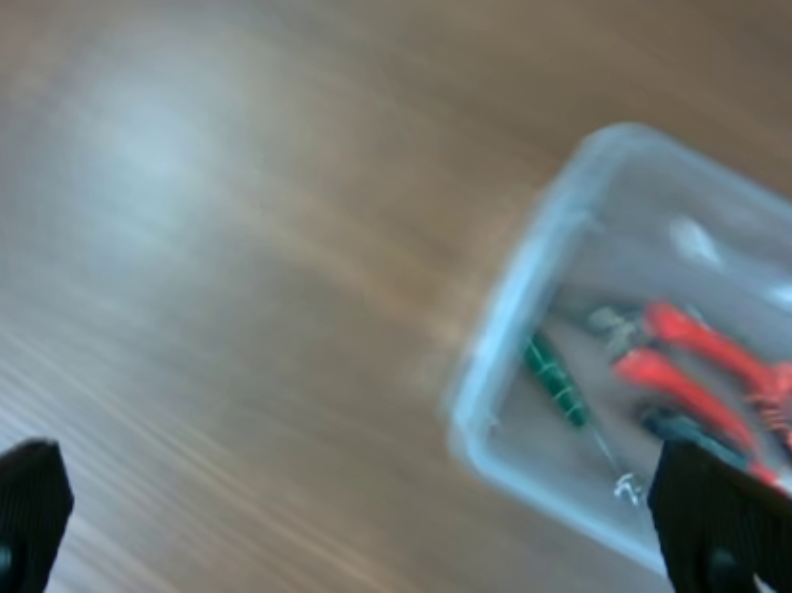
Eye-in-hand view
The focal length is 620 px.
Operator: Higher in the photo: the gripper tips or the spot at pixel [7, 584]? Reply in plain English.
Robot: In the photo, the gripper tips appear higher than the spot at pixel [7, 584].
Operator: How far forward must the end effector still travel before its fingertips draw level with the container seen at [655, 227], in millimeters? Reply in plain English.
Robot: For the fingertips to be even with the container seen at [655, 227], the arm must advance 294 millimeters.
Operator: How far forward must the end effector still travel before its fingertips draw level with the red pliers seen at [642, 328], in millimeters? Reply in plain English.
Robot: For the fingertips to be even with the red pliers seen at [642, 328], the arm must advance 259 millimeters.
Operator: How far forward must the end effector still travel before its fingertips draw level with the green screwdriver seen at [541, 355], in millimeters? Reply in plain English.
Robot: For the fingertips to be even with the green screwdriver seen at [541, 355], the arm must advance 246 millimeters.
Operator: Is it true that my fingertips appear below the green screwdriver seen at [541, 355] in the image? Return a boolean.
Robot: True.
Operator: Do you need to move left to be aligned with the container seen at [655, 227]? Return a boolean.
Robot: false
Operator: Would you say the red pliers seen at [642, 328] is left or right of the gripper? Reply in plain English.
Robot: Horizontally, the red pliers seen at [642, 328] is offset from the gripper to the right.
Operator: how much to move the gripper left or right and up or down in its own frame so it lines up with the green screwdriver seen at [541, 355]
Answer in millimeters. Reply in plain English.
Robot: The sideways and vertical offset from the gripper's axis to the green screwdriver seen at [541, 355] is 108 millimeters right and 155 millimeters down.
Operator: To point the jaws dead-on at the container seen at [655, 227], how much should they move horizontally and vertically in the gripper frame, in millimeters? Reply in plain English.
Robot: The sideways and vertical offset from the gripper's axis to the container seen at [655, 227] is 186 millimeters right and 89 millimeters down.
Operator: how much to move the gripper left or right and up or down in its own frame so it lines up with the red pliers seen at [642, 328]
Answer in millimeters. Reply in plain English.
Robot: Aligning the claw with the red pliers seen at [642, 328] in the gripper's frame takes 174 millimeters right and 144 millimeters down.
